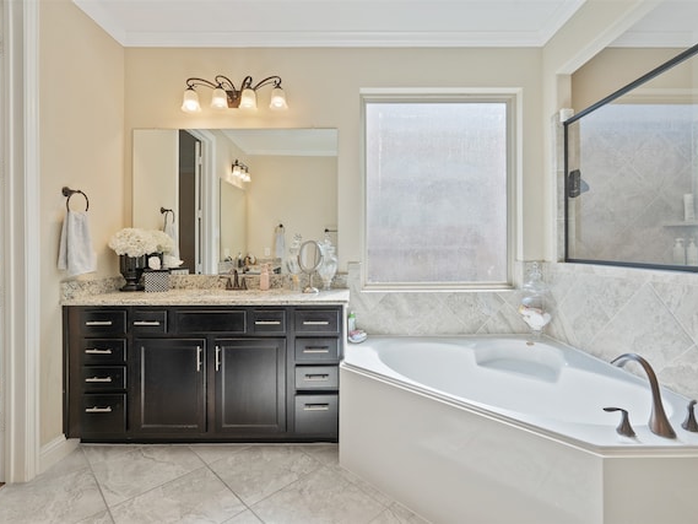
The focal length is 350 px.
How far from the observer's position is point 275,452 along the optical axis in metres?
2.07

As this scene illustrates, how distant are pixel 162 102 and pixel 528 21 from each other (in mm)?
2635

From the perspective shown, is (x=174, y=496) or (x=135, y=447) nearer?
(x=174, y=496)

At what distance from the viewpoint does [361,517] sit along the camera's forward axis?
1558mm

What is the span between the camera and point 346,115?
2.53 meters

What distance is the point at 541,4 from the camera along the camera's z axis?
7.03ft

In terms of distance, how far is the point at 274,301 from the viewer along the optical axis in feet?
6.76

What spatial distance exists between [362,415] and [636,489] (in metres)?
1.12

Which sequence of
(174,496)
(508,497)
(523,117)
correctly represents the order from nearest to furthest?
(508,497) → (174,496) → (523,117)

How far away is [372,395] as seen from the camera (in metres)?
1.77

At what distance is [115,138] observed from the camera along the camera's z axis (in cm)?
252

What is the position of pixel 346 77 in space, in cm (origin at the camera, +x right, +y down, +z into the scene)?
(-1, -134, 252)

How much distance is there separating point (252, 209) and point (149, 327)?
1037mm

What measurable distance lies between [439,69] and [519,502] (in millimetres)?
2584

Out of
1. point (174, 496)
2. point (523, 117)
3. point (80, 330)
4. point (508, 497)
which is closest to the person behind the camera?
point (508, 497)

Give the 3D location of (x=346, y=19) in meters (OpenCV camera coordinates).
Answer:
(-0.01, -1.63, 2.33)

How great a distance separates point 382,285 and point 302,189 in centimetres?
93

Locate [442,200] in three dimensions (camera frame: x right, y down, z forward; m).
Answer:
(0.71, -0.46, 2.60)

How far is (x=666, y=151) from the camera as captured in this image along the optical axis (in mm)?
1742

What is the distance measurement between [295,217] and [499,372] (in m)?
1.75

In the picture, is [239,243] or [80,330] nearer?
[80,330]

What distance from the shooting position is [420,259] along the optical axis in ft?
8.59
